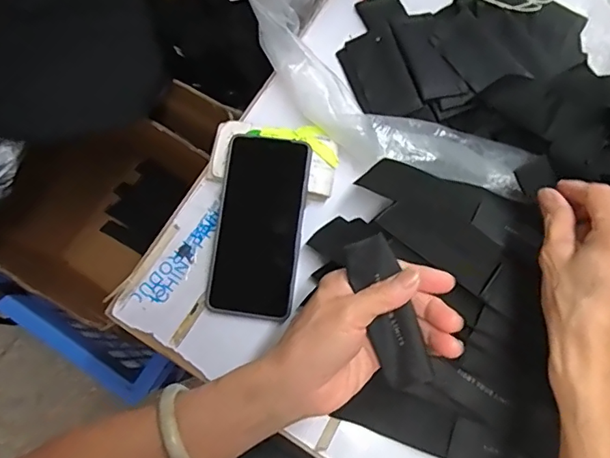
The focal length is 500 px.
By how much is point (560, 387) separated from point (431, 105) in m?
0.286

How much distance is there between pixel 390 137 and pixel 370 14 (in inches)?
6.45

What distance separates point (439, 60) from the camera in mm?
499

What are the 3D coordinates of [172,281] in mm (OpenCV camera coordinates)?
(-125, 49, 478)

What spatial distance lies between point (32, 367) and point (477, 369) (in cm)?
111.4

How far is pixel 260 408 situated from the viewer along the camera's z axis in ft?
1.059

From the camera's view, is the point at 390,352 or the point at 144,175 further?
the point at 144,175

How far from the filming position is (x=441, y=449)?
0.421 meters

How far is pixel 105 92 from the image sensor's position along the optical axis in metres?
0.938

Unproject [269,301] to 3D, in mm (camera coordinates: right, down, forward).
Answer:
(-33, 68, 472)

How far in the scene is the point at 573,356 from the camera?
299mm

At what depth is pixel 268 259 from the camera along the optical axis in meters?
0.474

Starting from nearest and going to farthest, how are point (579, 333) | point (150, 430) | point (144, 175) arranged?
point (579, 333)
point (150, 430)
point (144, 175)

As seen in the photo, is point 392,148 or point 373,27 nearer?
point 392,148

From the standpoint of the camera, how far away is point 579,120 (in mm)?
397

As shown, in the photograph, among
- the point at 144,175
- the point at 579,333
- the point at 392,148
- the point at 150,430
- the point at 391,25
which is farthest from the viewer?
the point at 144,175

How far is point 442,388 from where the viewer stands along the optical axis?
42.0 centimetres

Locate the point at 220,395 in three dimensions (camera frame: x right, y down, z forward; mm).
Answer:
(-54, 107, 328)

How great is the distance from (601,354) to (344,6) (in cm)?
42.1

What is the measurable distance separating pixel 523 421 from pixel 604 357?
13.9cm

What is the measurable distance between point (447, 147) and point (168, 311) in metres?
0.300

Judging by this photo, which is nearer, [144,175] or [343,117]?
[343,117]

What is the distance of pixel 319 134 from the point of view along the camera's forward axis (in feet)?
1.580
